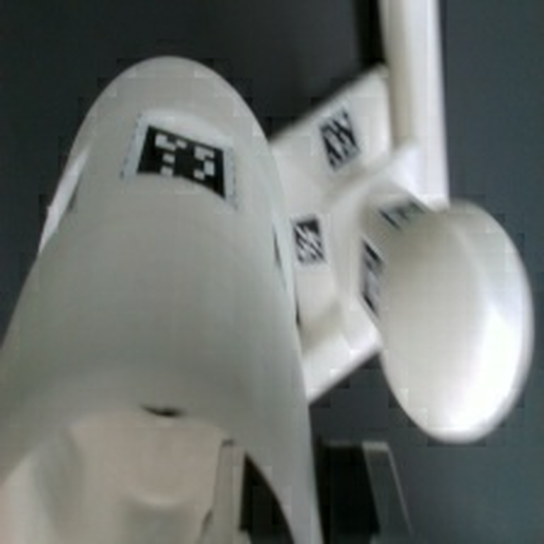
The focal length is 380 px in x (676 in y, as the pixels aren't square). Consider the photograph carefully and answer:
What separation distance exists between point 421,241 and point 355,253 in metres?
0.06

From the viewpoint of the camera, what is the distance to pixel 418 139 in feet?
0.84

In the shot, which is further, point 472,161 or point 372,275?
point 472,161

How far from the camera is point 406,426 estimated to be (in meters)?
0.35

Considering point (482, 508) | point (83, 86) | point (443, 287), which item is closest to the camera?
point (443, 287)

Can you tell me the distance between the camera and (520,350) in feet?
0.51

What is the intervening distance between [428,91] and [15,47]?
0.810 ft

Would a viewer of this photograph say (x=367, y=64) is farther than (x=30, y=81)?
Yes

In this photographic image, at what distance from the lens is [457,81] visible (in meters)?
0.29

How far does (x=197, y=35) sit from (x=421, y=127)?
14.8 cm

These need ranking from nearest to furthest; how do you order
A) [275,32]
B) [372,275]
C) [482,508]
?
[372,275] → [275,32] → [482,508]

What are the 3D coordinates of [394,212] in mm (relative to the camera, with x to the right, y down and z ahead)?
(61, -16, 198)

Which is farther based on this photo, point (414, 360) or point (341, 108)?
point (341, 108)

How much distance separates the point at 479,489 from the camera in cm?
39.0

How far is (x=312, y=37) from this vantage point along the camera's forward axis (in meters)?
0.26

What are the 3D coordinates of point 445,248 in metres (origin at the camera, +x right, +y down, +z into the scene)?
(0.070, -0.004, 0.159)

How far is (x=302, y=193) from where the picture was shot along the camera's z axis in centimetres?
25.6

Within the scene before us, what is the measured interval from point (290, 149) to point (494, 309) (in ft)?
0.45

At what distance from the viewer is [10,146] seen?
222 mm

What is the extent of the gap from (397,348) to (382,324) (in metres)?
0.01

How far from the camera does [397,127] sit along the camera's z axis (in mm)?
267

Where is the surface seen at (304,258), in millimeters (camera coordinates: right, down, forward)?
(20, -4, 269)

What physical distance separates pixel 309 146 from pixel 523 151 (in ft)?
0.64
